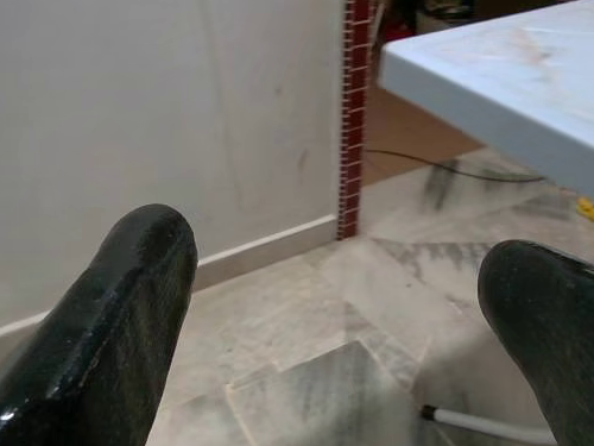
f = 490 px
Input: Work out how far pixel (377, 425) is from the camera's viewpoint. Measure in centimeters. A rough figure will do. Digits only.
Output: 94
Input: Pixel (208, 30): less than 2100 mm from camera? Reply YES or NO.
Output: YES
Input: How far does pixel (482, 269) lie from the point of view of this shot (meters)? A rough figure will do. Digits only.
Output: 0.10
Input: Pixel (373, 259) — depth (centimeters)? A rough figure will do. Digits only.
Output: 130
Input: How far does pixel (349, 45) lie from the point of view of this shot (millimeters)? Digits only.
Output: 1028
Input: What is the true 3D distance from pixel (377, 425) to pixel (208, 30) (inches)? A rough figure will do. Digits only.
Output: 32
